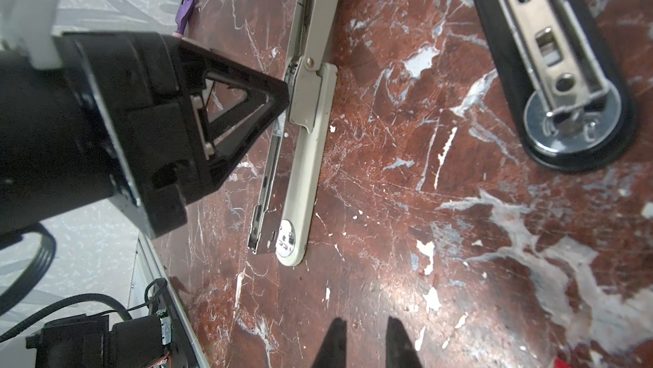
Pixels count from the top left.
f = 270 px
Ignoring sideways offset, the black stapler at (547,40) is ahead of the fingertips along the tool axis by 4.1 cm.
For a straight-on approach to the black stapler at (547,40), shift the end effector 6.6 cm to the right and 8.5 cm up.
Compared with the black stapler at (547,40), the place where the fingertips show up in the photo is lower.
